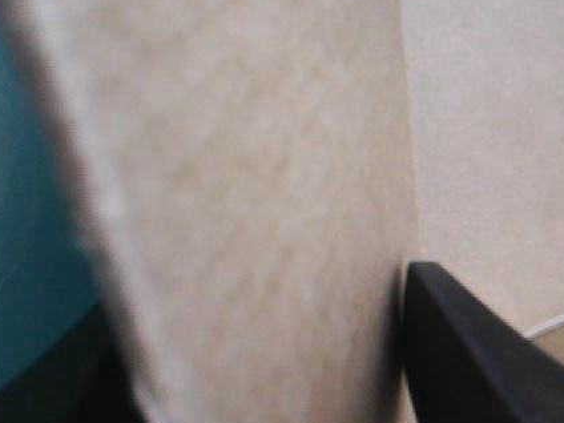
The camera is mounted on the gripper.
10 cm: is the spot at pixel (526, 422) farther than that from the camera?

no

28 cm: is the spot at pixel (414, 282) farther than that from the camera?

no

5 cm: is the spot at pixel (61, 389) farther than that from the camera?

yes

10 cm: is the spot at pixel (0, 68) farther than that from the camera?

yes

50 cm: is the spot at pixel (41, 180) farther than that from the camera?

no

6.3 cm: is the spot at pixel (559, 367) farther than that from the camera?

yes

